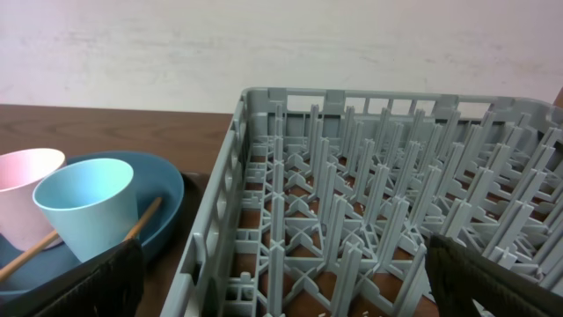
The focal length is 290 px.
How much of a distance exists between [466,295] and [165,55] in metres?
0.609

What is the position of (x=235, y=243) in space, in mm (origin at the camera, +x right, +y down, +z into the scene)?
(-44, 88, 291)

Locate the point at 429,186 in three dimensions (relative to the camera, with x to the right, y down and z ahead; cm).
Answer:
(15.5, 3.0, 29.2)

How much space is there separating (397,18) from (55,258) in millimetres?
610

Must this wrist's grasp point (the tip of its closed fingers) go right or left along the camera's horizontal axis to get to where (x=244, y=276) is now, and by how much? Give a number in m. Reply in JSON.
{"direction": "left", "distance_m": 0.030}

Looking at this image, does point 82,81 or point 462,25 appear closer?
point 462,25

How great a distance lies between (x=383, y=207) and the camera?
1.111ft

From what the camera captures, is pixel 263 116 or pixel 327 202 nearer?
pixel 327 202

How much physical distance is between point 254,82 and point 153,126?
0.218 m

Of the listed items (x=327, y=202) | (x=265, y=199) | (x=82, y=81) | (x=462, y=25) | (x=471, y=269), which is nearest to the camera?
(x=471, y=269)

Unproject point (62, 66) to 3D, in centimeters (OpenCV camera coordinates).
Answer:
(-44.3, -18.6, 58.0)

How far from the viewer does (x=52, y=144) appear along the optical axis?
1.584ft

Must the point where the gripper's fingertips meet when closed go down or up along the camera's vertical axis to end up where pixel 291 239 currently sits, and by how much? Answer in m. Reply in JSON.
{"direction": "down", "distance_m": 0.050}

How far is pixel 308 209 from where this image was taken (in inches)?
13.19

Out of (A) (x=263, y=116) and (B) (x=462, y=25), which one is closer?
(A) (x=263, y=116)

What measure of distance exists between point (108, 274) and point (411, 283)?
8.71 inches

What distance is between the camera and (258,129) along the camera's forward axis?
1.551 feet

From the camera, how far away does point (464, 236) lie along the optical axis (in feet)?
1.021

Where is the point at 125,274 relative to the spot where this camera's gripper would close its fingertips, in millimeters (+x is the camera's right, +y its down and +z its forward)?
(-46, 1, -9)

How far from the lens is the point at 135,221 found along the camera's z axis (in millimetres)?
273

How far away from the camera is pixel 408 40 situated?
0.535 metres

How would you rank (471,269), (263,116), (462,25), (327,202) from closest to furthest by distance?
(471,269) < (327,202) < (263,116) < (462,25)

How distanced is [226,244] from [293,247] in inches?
2.92

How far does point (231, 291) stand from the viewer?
9.73 inches

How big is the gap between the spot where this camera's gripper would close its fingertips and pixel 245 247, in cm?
20.9

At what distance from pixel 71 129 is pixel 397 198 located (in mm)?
577

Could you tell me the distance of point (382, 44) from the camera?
0.540 metres
